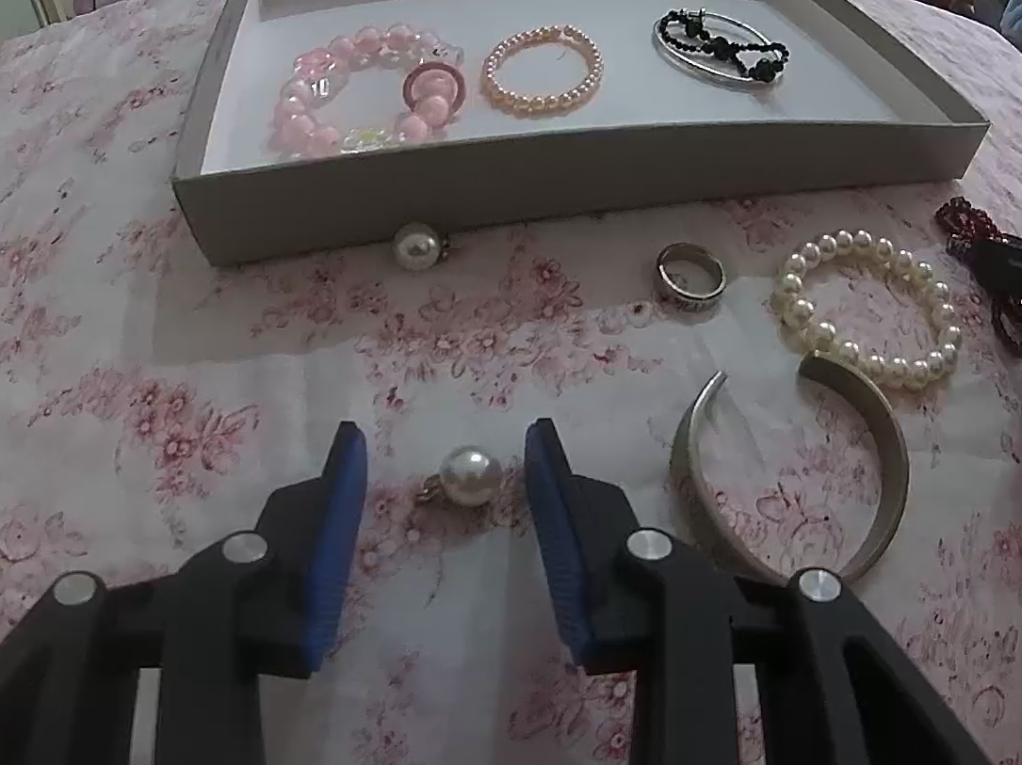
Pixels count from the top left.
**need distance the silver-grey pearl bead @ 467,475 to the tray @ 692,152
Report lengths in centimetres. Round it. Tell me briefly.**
As the crow flies, the silver-grey pearl bead @ 467,475 to the tray @ 692,152 is 11 centimetres.

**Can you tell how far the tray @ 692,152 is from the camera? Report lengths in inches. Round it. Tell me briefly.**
Looking through the camera, the tray @ 692,152 is about 6 inches away.

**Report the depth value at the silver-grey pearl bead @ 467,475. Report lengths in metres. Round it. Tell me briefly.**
Seen from the camera, the silver-grey pearl bead @ 467,475 lies at a depth of 0.12 metres.

